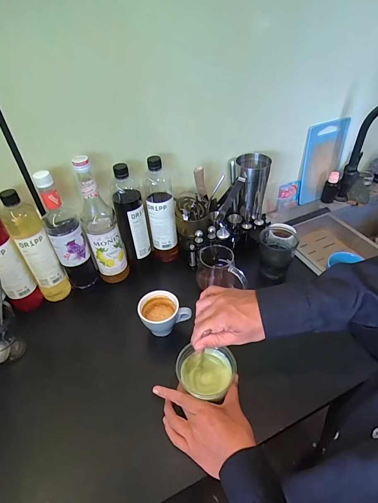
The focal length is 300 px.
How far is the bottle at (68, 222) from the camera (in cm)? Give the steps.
Opposite edges: (43, 170), (85, 288)
True span: about 28.0 cm
Apparent span = sqrt((85 - 43)^2 + (288 - 170)^2) = 125 px
Distance from the camera = focal length * true span / apparent span = 300 * 28.0 / 125 = 67.2 cm
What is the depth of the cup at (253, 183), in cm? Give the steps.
Opposite edges: (254, 152), (258, 219)
True span: about 17.6 cm
Apparent span = sqrt((258 - 254)^2 + (219 - 152)^2) = 67 px
Distance from the camera = focal length * true span / apparent span = 300 * 17.6 / 67 = 78.8 cm
